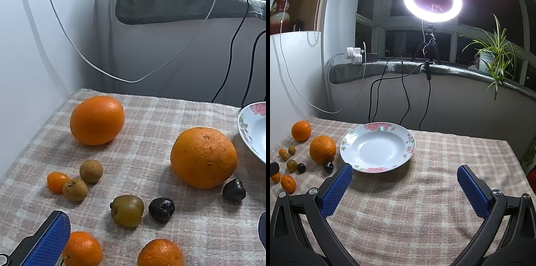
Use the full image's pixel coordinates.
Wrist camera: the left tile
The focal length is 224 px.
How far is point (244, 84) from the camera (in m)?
0.500
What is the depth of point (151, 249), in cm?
16.1
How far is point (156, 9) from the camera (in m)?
0.417
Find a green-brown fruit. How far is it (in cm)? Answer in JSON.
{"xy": [127, 210], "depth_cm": 20.0}
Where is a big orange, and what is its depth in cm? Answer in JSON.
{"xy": [203, 157], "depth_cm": 22.6}
